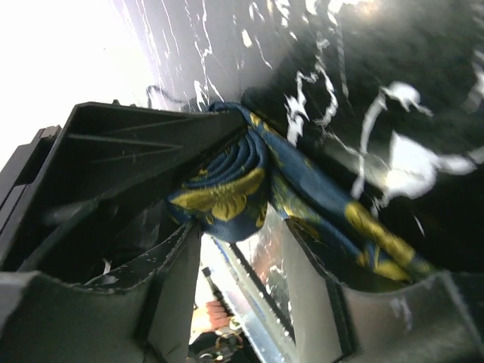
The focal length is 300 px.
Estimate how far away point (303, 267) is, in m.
0.094
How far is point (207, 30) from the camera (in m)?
0.146
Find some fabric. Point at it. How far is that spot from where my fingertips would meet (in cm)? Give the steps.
Where the fingertips would meet: at (241, 223), depth ≈ 14.9 cm
Fabric: at (262, 170), depth ≈ 13.1 cm
Ahead = object depth − fingertip depth = 13.1 − 14.9 = -1.8 cm
Right of the fingertips ≈ 1.0 cm
Down from the fingertips ≈ -2.6 cm
Total distance = √(ahead² + right² + down²) = √((-1.8)² + 1.0² + (-2.6)²) = 3.3 cm
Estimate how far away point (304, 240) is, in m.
0.109
